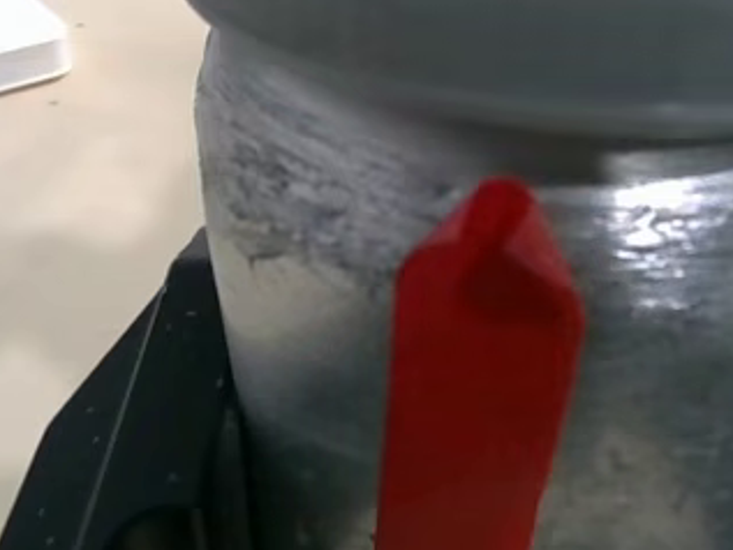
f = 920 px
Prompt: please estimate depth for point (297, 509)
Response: About 6.6 cm

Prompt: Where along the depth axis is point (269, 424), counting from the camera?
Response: About 6.5 cm

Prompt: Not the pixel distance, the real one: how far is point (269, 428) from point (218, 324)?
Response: About 1.1 cm

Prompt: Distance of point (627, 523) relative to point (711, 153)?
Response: About 2.4 cm

